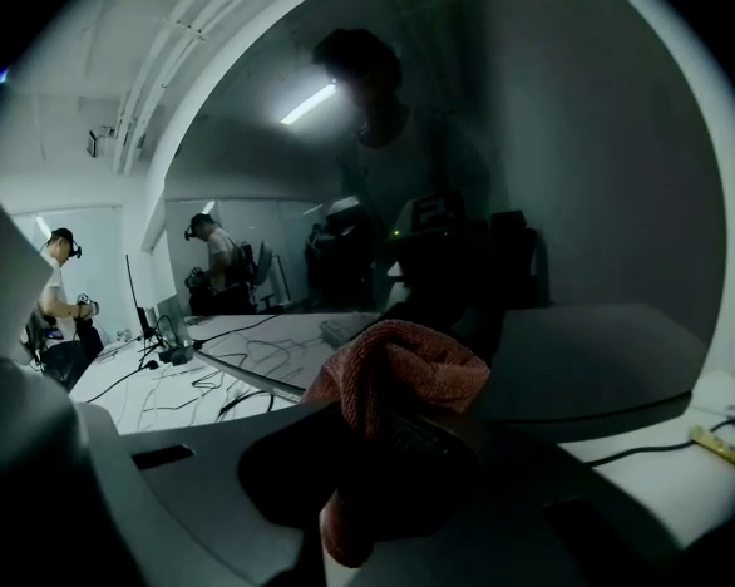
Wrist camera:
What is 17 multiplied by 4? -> 17 multiplied by 4 is 68.
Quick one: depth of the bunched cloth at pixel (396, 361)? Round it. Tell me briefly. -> Depth: 9 cm.
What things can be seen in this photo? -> There is a reddish cloth, a large dark glossy screen, a white table, black cables and a person wearing a cap.
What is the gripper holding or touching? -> It is holding a crumpled reddish cloth.
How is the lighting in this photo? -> Dim, with dark shadowed areas
